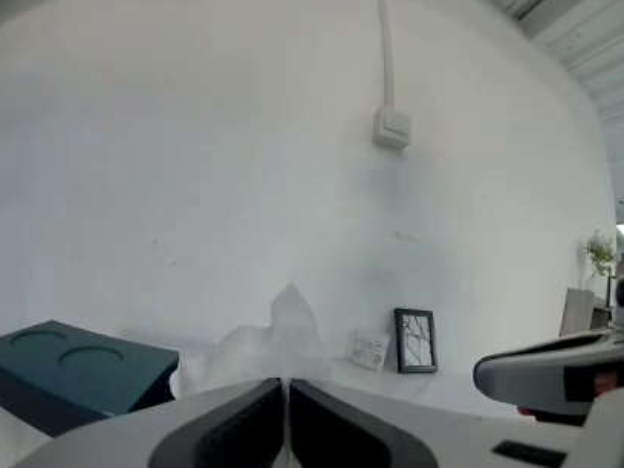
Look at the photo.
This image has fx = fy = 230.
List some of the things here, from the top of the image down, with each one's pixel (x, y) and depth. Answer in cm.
1. white electrical box: [392, 129], 47.7 cm
2. black picture frame: [401, 315], 52.1 cm
3. small white card: [370, 347], 47.7 cm

